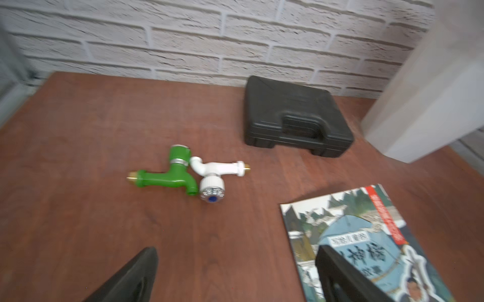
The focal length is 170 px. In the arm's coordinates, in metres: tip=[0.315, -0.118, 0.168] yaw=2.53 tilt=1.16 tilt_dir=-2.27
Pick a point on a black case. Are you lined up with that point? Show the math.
Black case: pixel (293, 114)
Spot straight below the gripper: (214, 277)
Error right in the picture ≈ 0.142 m
Error up in the picture ≈ 0.273 m
Picture right, in the arm's axes = (cos(yaw), sin(yaw)) = (cos(2.53), sin(2.53)) = (-0.819, 0.574)
Picture up, in the arm's axes = (-sin(yaw), cos(yaw)) = (-0.574, -0.819)
Move = error right × picture right + error up × picture up = 0.142 × (-0.819, 0.574) + 0.273 × (-0.574, -0.819) = (-0.273, -0.142) m
Target = tip + move = (0.315, -0.118) + (-0.273, -0.142) = (0.042, -0.260) m
Distance to move = √((-0.273)² + (-0.142)²) = 0.308 m
Lined up (within 0.02 m)? 0.308 ≥ 0.02, so no
